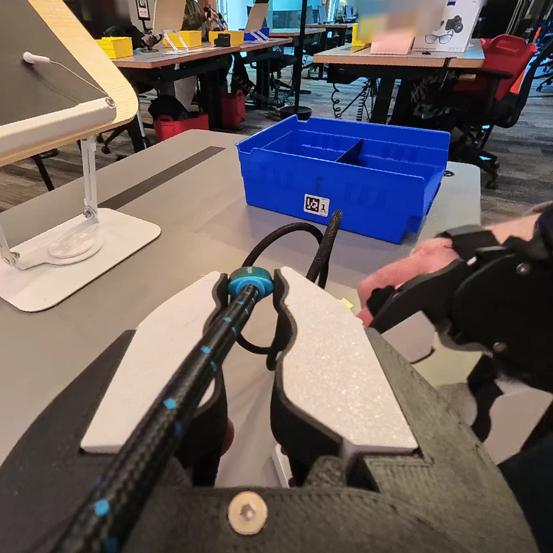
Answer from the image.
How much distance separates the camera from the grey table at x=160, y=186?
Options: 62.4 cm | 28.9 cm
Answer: 62.4 cm
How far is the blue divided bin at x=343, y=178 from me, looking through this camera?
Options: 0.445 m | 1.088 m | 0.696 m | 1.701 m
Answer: 0.445 m
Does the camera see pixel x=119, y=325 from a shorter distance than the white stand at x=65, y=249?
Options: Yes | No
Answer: Yes
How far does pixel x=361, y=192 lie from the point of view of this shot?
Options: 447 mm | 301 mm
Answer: 447 mm
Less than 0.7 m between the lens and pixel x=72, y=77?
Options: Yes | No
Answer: Yes
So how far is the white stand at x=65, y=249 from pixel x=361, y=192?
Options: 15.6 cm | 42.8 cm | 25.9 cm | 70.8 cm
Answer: 42.8 cm
